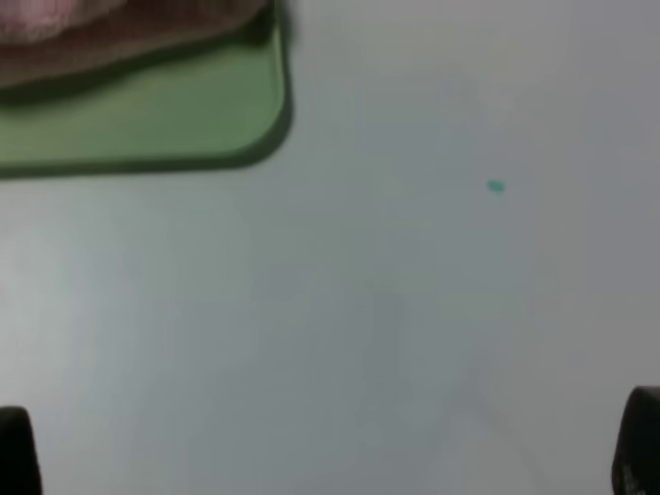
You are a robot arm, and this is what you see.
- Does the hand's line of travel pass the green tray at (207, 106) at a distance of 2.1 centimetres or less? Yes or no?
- no
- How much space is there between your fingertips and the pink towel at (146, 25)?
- 23.5 centimetres
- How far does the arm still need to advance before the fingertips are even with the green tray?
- 22.5 centimetres
